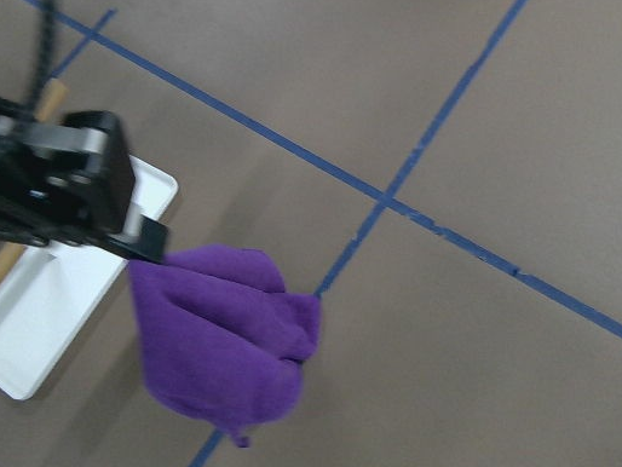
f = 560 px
> Find the depth of pixel (67, 271). [metres] Leave out the unit.
0.538
> Find the depth of pixel (23, 284). [metres] Leave out the unit.
0.540
> Find the depth of pixel (523, 19). [metres] Leave out the unit.
0.553
> Find the depth of pixel (115, 450). [metres] Leave out the unit.
0.473
